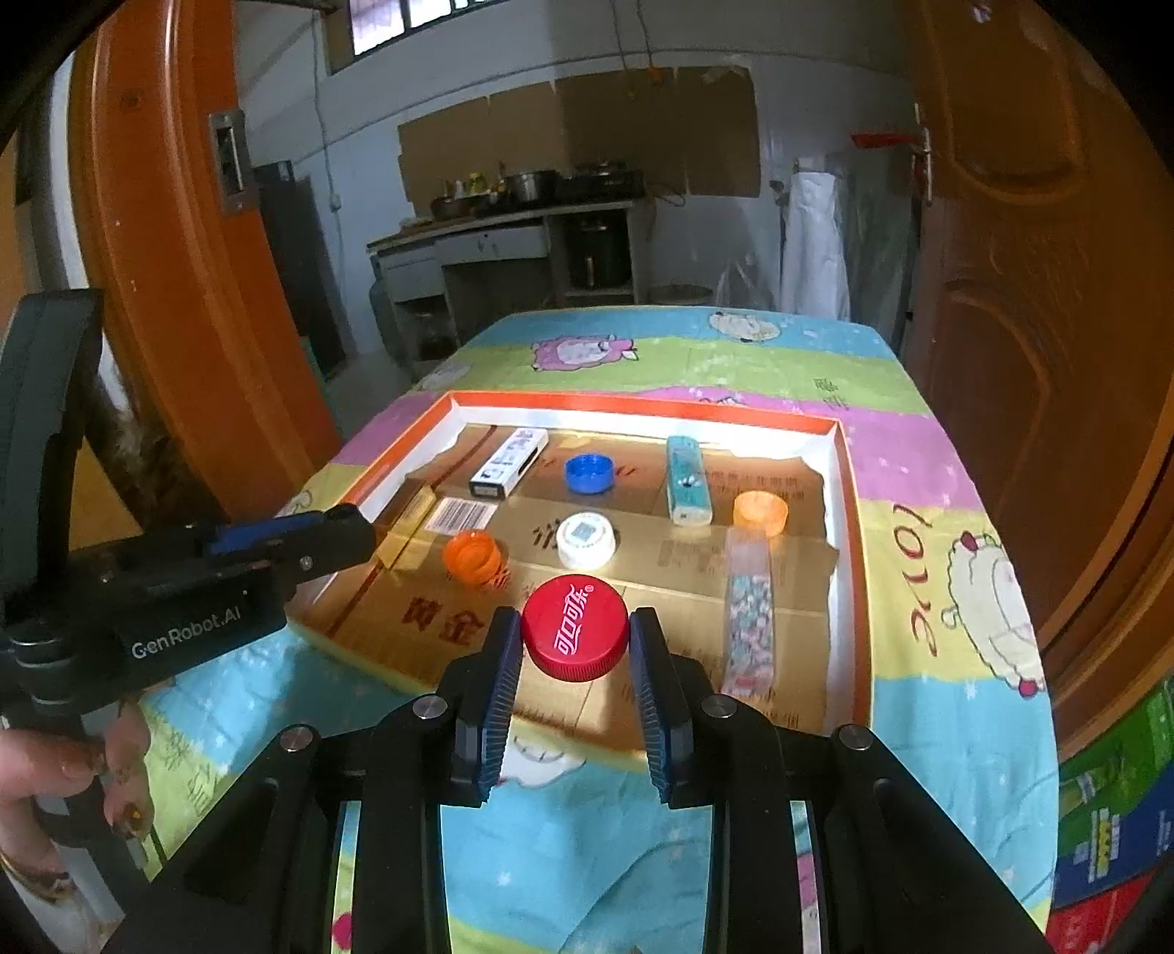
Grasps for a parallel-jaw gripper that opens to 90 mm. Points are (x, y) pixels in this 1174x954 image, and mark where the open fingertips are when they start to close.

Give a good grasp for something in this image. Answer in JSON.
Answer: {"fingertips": [[700, 608], [790, 611]]}

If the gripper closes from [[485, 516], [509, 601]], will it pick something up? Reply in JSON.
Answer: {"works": false, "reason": "slips"}

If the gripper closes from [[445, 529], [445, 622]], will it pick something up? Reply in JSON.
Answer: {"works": false, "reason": "slips"}

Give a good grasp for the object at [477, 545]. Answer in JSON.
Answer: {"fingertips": [[432, 581], [516, 541]]}

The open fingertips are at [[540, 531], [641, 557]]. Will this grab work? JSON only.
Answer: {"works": true}

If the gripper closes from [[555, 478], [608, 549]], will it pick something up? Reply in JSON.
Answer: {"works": false, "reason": "finger_hits_object"}

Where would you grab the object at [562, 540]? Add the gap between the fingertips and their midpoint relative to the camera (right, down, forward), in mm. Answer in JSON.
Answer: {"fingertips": [[536, 556], [634, 536]], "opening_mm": 53, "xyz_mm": [4, 23, 240]}

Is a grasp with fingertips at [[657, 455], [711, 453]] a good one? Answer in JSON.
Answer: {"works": false, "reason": "slips"}

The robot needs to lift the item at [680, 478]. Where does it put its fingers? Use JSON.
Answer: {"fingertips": [[657, 495], [718, 495]]}

